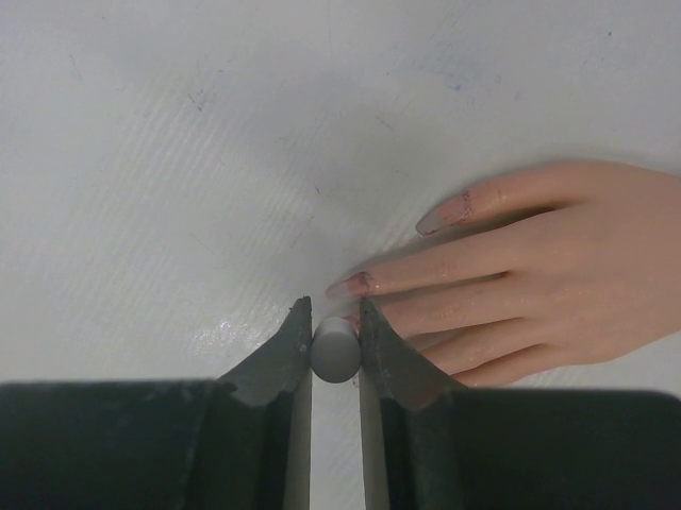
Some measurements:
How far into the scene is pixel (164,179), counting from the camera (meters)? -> 0.191 m
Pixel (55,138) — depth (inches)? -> 7.4 in
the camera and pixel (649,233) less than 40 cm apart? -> yep
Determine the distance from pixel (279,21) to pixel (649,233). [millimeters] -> 177 mm
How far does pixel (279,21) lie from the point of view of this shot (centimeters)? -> 18.3 cm
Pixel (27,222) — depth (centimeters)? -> 19.3 cm
